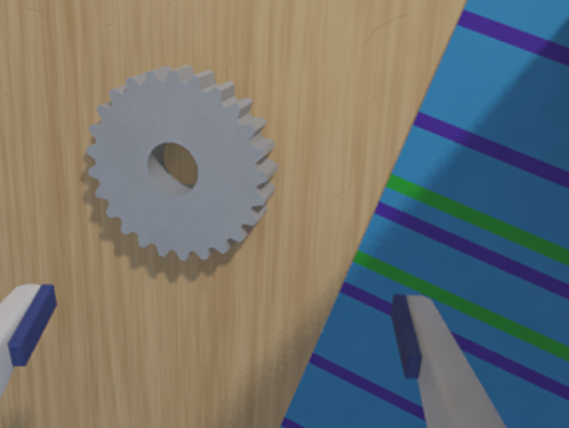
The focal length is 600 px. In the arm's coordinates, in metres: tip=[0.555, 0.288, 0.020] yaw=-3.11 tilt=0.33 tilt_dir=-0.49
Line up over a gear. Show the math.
Gear: at (215, 151)
Spot straight below the gripper: (290, 209)
Gap right in the picture ≈ -0.017 m
Gap up in the picture ≈ 0.017 m
Picture right, in the arm's axes = (cos(yaw), sin(yaw)) = (cos(-3.11), sin(-3.11)) = (-1.000, -0.032)
Picture up, in the arm's axes = (-sin(yaw), cos(yaw)) = (0.032, -1.000)
Move = gap right × picture right + gap up × picture up = -0.017 × (-1.000, -0.032) + 0.017 × (0.032, -1.000) = (0.018, -0.016) m
Goal = tip + move = (0.555, 0.288) + (0.018, -0.016) = (0.573, 0.272) m
Length of the move = √(0.018² + (-0.016)²) = 0.024 m
Lined up to begin with (within 0.02 m)? 0.024 ≥ 0.02, so no
